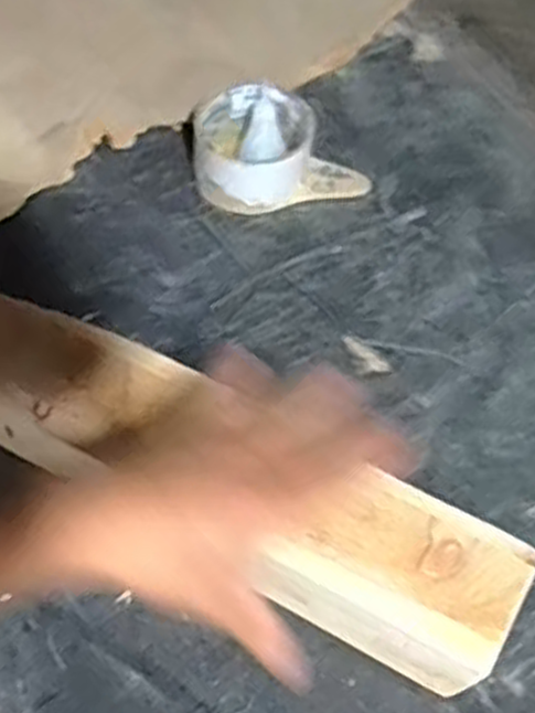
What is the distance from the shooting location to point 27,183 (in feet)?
2.17

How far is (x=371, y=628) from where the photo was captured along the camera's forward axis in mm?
470

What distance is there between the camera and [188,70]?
0.73 metres

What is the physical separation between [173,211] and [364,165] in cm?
15.1

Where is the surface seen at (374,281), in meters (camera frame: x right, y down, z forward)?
(0.073, -0.048, 0.655)

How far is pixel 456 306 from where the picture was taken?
2.142 feet

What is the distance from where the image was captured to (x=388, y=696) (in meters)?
0.49

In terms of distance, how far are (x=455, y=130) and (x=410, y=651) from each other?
432 millimetres

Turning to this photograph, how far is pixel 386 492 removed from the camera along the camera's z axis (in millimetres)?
492

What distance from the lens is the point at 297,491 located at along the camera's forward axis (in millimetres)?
380

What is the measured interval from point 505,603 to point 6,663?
282mm

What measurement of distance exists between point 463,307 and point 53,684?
38.6cm

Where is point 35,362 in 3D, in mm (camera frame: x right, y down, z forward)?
(-139, 4, 510)

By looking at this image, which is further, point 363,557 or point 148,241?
point 148,241

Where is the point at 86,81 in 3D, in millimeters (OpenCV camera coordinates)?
(-145, -211, 712)

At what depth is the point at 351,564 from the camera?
0.47m

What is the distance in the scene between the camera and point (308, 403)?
424mm

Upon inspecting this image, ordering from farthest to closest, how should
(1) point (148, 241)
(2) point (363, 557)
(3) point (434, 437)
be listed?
(1) point (148, 241) > (3) point (434, 437) > (2) point (363, 557)

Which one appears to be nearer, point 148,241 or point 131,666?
point 131,666

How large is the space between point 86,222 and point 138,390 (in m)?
0.19

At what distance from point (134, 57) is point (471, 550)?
47.4 centimetres

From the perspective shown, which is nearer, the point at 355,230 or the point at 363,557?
the point at 363,557

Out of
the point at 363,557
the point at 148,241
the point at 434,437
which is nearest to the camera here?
the point at 363,557
